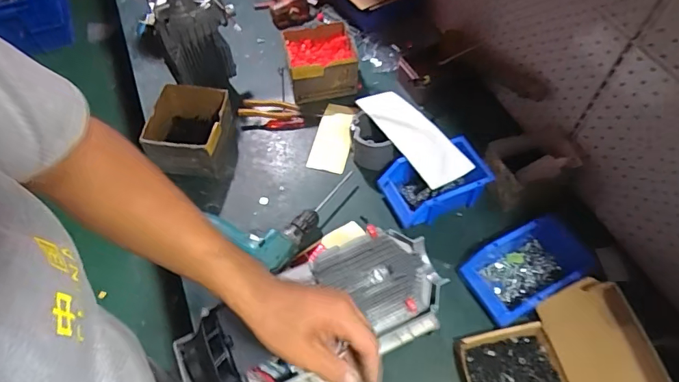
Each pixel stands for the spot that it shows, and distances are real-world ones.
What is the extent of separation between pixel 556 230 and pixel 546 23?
371 mm

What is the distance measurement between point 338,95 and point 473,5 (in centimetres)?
33.9

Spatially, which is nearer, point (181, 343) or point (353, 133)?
point (181, 343)

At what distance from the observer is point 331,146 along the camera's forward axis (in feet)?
3.376

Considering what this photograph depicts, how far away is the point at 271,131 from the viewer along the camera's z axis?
997 millimetres

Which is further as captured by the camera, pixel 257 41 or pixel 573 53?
pixel 257 41

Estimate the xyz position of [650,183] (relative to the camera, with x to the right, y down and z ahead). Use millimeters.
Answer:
(492, -12, 729)

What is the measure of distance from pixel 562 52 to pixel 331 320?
0.668 metres

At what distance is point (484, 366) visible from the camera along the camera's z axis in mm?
704

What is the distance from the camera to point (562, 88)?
0.826 m

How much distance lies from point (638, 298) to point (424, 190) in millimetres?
412

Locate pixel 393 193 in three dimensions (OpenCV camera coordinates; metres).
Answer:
(0.101, 0.005, 0.867)

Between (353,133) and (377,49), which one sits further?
(377,49)

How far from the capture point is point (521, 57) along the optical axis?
0.917 m

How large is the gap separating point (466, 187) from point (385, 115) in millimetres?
217

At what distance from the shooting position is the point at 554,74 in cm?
85.3

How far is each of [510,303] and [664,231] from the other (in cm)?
26.3

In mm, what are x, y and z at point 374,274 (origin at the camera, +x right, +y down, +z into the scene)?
(47, 111, 617)

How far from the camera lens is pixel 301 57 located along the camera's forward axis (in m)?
1.028

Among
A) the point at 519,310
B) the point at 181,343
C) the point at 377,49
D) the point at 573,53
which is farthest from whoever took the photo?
the point at 377,49

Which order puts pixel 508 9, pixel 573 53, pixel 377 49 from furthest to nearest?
pixel 377 49 → pixel 508 9 → pixel 573 53

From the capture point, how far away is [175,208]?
1.444 ft

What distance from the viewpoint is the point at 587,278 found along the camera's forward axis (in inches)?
25.52
